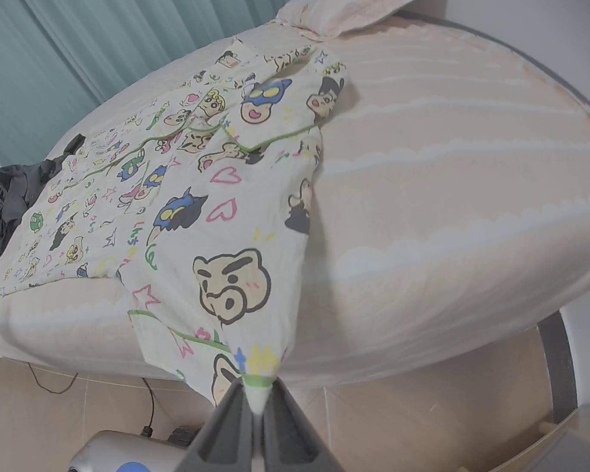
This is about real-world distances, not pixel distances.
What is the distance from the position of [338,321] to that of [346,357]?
3.9 centimetres

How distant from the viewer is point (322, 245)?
0.136m

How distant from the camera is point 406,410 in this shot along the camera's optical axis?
37.2 centimetres

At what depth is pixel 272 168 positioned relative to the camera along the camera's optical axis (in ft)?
0.503

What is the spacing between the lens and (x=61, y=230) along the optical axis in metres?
0.208

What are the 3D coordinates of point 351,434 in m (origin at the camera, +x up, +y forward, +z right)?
(-0.401, 0.356, 0.139)

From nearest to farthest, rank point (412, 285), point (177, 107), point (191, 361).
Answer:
point (191, 361) < point (412, 285) < point (177, 107)

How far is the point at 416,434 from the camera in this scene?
0.338 metres

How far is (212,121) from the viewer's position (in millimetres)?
263

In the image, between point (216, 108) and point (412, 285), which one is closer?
point (412, 285)

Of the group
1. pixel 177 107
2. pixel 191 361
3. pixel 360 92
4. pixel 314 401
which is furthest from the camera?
pixel 314 401

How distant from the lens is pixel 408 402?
382mm

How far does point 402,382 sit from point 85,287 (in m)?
0.574

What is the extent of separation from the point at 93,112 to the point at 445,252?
66.62 inches

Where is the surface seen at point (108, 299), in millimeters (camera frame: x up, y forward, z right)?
(-47, 132, -146)

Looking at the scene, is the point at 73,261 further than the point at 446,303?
Yes

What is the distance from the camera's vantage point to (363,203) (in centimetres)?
14.8

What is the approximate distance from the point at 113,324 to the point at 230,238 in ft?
0.407

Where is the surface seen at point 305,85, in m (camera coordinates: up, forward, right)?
(0.142, 0.193, 0.015)

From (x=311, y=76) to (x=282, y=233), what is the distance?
0.179m

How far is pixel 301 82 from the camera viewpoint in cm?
19.2

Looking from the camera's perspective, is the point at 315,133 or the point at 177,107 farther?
the point at 177,107

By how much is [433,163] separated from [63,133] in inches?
97.92
